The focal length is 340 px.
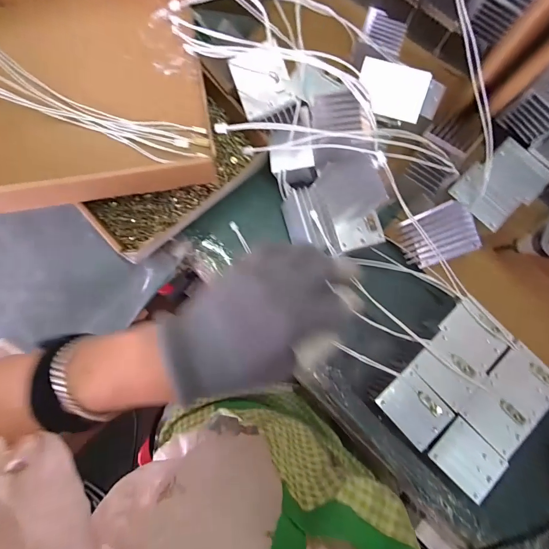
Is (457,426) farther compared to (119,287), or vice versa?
(119,287)

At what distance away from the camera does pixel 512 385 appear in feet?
1.234

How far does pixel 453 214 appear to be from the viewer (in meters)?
0.382

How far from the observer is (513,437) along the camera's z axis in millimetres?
367

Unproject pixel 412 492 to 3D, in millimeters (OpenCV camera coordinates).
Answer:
(160, 253, 399)

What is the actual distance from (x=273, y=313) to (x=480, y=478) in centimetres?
32.9

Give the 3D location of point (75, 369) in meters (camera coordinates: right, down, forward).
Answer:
(-0.123, 0.059, 0.212)

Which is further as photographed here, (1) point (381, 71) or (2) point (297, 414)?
(2) point (297, 414)

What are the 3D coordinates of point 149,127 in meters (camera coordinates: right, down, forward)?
(-0.139, -0.164, 0.383)

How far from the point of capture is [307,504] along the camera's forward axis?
263 mm

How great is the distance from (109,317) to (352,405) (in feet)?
1.007

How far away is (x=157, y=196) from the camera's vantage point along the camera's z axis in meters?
0.410

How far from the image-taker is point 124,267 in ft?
1.373

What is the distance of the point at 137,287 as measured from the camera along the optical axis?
41.4 cm

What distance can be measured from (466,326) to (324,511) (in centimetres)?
24.6

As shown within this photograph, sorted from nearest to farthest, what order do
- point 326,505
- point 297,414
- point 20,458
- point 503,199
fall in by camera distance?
1. point 20,458
2. point 326,505
3. point 503,199
4. point 297,414

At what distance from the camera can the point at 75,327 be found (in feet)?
1.338

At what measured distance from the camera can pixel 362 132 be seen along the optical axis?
32.5 centimetres

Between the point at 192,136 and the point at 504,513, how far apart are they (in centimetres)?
57.1

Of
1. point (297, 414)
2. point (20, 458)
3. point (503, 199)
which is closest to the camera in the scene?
point (20, 458)

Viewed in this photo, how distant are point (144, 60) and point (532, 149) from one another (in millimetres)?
468

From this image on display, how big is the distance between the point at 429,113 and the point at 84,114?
1.309 ft

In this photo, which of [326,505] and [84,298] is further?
[84,298]
